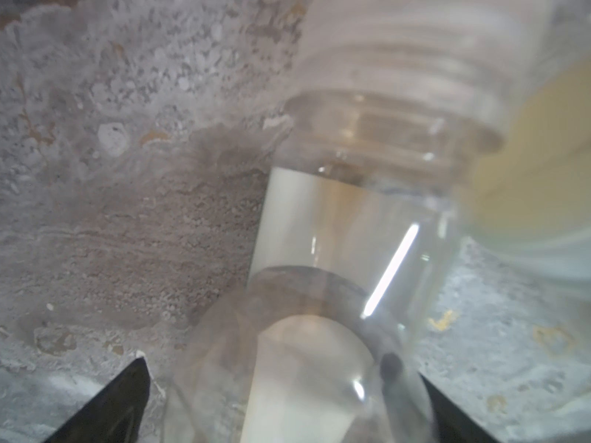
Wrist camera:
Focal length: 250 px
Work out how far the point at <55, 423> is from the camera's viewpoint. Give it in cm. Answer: Approximately 11.4 cm.
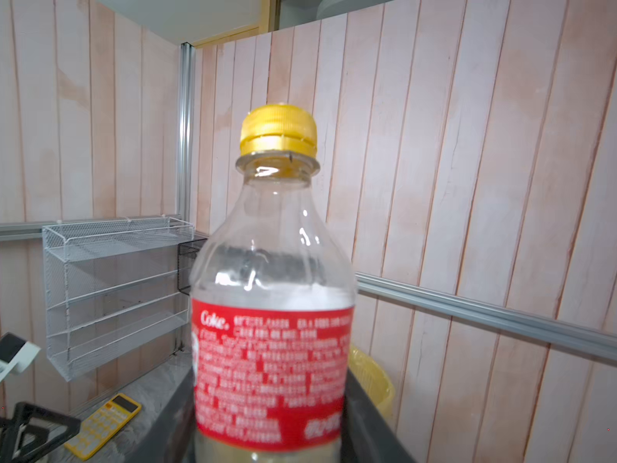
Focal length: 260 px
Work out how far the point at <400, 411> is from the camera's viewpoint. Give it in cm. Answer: Approximately 62.9 cm.
